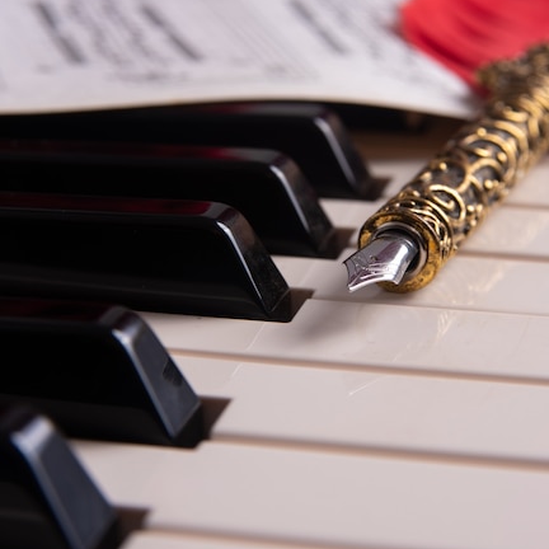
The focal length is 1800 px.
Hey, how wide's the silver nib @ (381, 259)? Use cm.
About 0.8 centimeters across.
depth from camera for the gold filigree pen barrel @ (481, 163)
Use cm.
About 31.7 centimeters from the camera.
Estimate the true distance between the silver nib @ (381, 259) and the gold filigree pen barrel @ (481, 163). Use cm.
It comes to 4.1 centimeters.
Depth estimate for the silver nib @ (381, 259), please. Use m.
Close to 0.285 meters.
